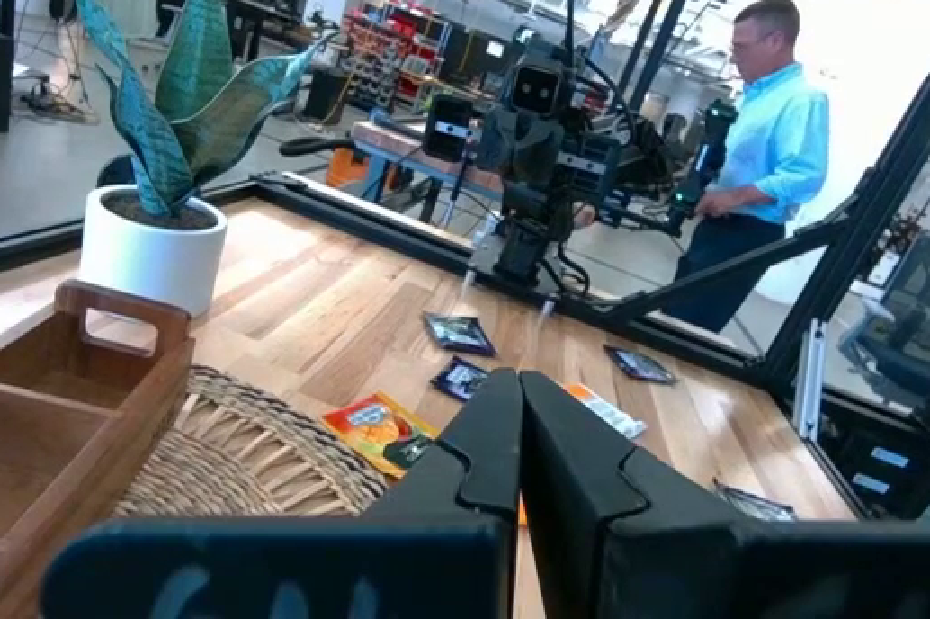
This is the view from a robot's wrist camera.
Q1. Next target the wooden divided tray @ (27, 430): what gripper-frame move gets the fingertips there in centimeters? A rough figure will do. Tell me briefly.
A1. Roughly 21 cm left, 9 cm down and 12 cm forward.

